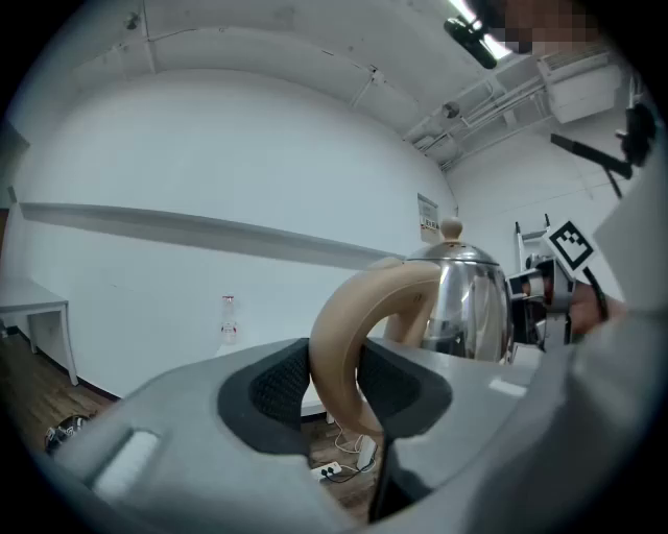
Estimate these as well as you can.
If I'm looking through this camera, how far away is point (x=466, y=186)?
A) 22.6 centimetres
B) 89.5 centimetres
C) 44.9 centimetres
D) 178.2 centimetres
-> D)
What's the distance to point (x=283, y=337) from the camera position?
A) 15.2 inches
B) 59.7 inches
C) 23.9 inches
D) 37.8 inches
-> D)
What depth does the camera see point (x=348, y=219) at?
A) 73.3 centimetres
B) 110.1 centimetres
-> B)
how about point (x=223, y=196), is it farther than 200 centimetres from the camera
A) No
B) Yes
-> A)
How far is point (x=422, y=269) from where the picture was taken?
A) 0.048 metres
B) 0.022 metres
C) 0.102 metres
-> C)
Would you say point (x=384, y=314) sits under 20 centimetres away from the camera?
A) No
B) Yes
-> B)
